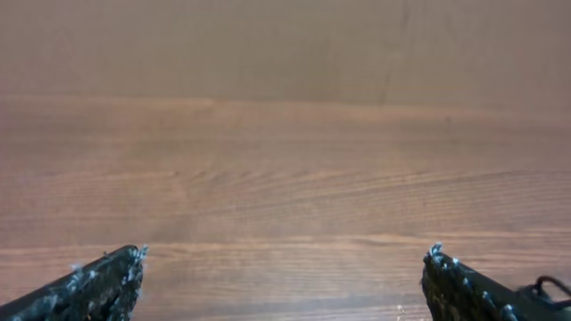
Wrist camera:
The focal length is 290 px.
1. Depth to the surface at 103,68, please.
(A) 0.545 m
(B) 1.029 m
(A) 0.545 m
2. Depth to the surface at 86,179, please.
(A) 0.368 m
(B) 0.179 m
(A) 0.368 m
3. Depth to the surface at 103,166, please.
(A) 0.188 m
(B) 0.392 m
(B) 0.392 m
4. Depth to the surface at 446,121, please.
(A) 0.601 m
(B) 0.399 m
(A) 0.601 m
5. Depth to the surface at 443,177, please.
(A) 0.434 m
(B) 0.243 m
(A) 0.434 m
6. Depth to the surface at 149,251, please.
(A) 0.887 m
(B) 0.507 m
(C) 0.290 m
(C) 0.290 m
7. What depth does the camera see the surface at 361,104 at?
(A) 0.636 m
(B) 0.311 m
(A) 0.636 m
